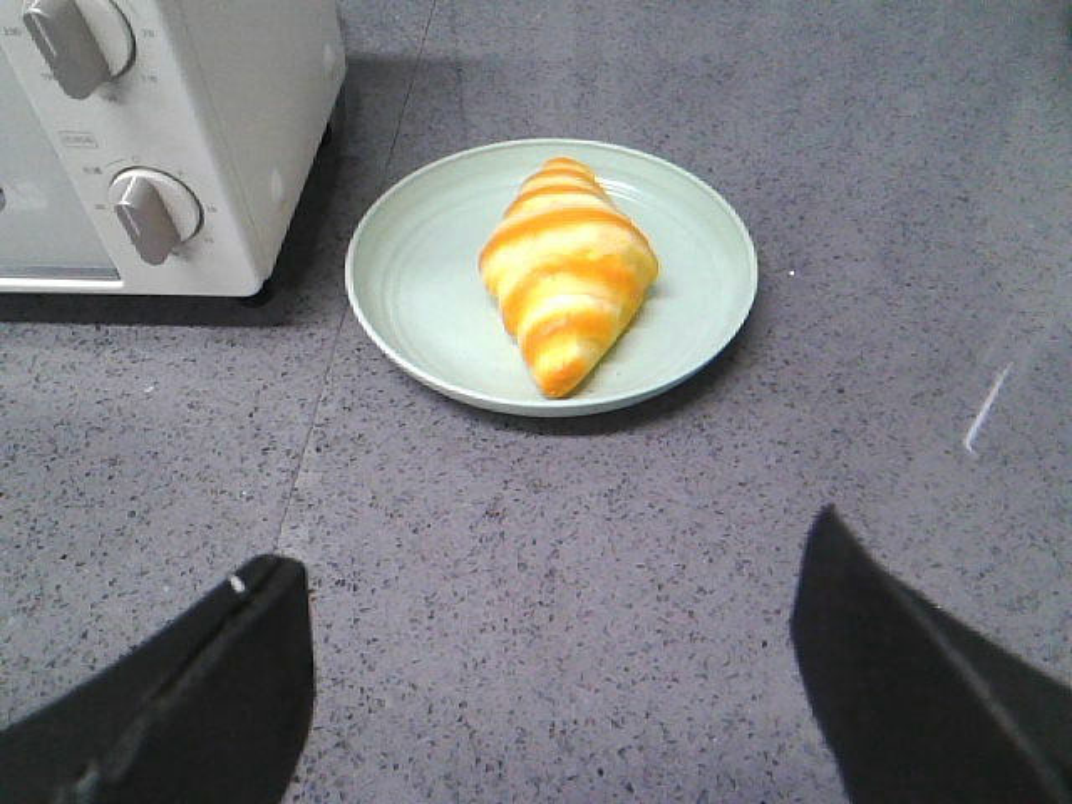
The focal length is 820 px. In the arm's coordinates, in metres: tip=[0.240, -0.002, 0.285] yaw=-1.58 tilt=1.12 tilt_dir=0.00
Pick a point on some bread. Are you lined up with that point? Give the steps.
Bread: at (566, 267)
Going straight down, the gripper lands: below the picture
Gap right in the picture ≈ 0.010 m
Gap up in the picture ≈ 0.232 m
Picture right, in the arm's axes = (cos(yaw), sin(yaw)) = (cos(-1.58), sin(-1.58)) = (-0.009, -1.000)
Picture up, in the arm's axes = (-sin(yaw), cos(yaw)) = (1.000, -0.009)
Move = gap right × picture right + gap up × picture up = 0.010 × (-0.009, -1.000) + 0.232 × (1.000, -0.009) = (0.232, -0.012) m
Target = tip + move = (0.240, -0.002) + (0.232, -0.012) = (0.472, -0.014) m
Distance to move = √(0.232² + (-0.012)²) = 0.232 m
Lined up (within 0.02 m)? 0.232 ≥ 0.02, so no
